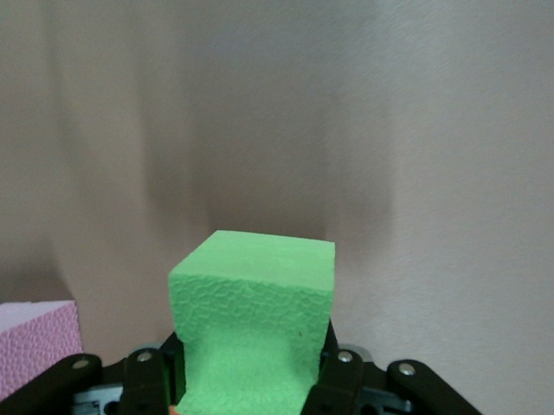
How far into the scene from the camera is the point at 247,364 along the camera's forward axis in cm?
12.0

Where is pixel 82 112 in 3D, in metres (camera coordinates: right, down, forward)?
(-0.128, -0.064, 0.216)

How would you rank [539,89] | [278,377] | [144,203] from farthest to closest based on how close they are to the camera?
1. [144,203]
2. [539,89]
3. [278,377]

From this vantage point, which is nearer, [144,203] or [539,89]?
[539,89]

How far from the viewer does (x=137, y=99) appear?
208 mm

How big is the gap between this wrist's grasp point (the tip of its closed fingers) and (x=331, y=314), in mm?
52

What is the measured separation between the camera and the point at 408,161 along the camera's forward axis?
0.594 feet

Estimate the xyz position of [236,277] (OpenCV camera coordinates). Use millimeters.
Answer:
(-15, 23, 116)

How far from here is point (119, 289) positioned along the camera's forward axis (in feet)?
0.735

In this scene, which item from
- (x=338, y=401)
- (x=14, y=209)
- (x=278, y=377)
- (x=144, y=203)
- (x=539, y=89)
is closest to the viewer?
(x=338, y=401)

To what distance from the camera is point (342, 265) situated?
193mm

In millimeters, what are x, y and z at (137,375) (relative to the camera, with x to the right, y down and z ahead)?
(-44, 51, 103)

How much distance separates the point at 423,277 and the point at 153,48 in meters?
0.208

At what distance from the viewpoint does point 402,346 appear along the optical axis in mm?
191

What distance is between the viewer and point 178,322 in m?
0.121

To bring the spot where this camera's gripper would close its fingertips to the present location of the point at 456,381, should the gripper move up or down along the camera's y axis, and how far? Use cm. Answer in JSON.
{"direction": "down", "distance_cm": 3.4}

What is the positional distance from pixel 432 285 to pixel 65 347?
0.235 metres

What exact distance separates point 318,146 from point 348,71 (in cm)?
4.4

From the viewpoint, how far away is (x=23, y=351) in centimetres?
19.5

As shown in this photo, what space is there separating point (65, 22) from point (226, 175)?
14.4cm

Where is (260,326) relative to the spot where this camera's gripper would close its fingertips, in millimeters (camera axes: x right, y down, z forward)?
(4, -22, -48)

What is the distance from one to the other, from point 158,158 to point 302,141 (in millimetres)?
90

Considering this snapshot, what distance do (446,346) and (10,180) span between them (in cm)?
30.0

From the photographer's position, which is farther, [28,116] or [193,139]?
[28,116]

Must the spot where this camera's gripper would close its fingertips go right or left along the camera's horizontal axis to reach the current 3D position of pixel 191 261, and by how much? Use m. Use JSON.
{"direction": "left", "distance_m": 0.023}

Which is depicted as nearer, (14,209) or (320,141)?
(320,141)

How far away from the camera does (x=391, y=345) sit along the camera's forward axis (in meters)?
0.192
